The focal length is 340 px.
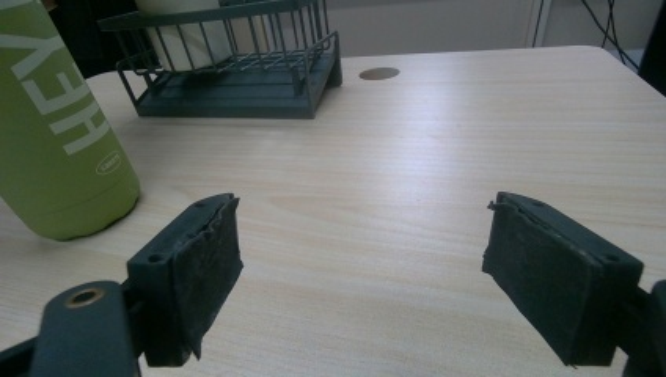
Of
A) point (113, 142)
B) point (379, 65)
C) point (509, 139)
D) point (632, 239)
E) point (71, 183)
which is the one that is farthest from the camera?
point (379, 65)

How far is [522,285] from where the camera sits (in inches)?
3.26

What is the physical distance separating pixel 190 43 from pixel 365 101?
186mm

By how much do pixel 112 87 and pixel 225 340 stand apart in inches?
21.40

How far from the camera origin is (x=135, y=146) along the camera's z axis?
0.328m

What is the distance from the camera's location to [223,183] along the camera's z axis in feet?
0.827

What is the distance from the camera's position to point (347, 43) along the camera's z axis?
1.588 m

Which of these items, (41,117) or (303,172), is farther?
(303,172)

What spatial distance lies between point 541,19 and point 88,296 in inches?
65.44

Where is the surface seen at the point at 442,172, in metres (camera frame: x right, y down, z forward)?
(0.074, -0.011, 0.230)

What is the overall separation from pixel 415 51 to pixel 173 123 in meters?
1.383

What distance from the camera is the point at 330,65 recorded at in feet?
1.196

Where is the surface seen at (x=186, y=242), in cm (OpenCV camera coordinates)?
(-3.0, 1.1, 6.9)

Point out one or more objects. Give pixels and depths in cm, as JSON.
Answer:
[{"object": "basket", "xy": [236, 87], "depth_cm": 37.0}]

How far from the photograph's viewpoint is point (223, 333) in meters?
0.147

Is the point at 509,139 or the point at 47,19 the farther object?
the point at 509,139

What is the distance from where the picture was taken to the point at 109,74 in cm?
61.3

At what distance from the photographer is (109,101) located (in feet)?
1.549
